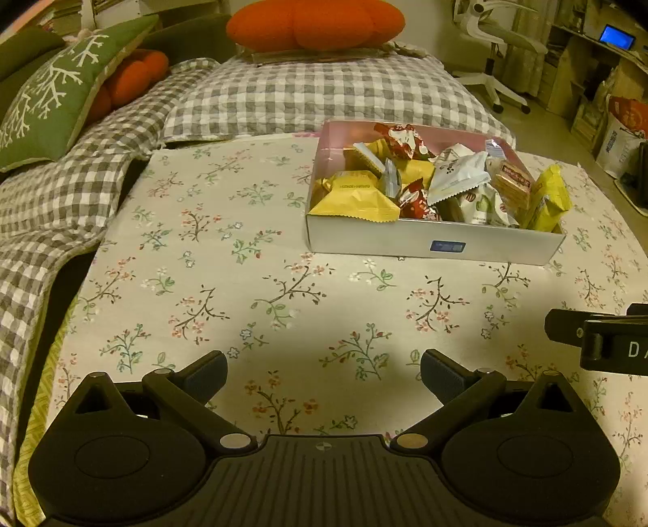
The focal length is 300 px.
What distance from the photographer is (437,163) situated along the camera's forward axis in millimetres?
274

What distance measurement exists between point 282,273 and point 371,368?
113 mm

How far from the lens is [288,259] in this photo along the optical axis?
0.898ft

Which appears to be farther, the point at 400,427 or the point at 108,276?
the point at 108,276

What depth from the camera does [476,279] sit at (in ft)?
0.816

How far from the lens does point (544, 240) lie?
0.750 ft

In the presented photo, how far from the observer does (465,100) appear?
1.296 feet

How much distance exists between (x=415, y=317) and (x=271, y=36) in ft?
1.689

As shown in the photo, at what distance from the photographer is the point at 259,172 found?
354 mm

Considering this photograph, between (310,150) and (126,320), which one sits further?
(310,150)

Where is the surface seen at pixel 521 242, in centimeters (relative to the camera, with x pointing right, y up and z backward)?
(18.1, 3.5, -23.4)

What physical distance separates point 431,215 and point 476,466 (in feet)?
0.795

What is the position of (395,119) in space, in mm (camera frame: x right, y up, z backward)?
(107, 244, -405)

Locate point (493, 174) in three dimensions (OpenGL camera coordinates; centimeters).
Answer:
(16.6, 10.4, -25.1)

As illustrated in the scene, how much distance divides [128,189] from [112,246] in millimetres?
101

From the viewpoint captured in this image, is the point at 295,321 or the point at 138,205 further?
the point at 138,205

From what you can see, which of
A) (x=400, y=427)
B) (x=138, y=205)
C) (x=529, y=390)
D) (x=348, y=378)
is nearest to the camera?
(x=529, y=390)

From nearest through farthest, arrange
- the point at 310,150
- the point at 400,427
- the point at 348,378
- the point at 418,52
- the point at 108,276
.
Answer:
1. the point at 400,427
2. the point at 348,378
3. the point at 108,276
4. the point at 310,150
5. the point at 418,52

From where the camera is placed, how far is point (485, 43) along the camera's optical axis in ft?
4.702

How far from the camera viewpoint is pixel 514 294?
0.782 feet

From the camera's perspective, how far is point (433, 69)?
1.528ft

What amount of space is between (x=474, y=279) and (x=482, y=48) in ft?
7.605

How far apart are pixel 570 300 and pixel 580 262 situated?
72 millimetres
